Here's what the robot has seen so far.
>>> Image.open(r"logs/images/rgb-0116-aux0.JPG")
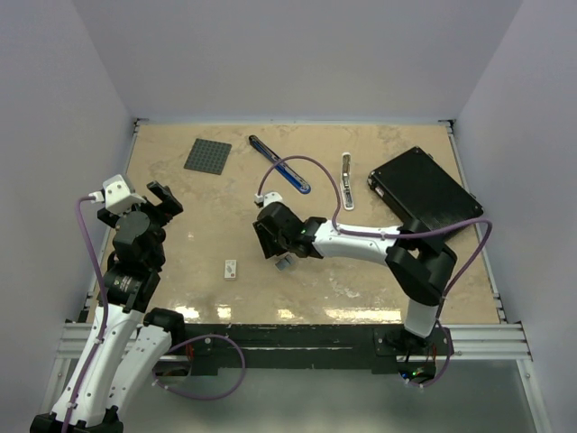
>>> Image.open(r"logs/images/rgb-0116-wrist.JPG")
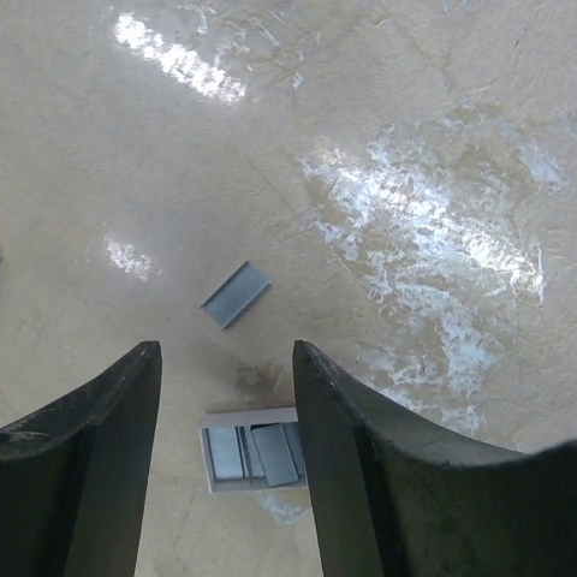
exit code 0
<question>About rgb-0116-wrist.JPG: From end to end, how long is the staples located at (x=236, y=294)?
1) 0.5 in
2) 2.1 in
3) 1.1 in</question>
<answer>3)</answer>
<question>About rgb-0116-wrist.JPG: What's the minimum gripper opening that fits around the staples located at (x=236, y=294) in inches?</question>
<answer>0.5 in.</answer>
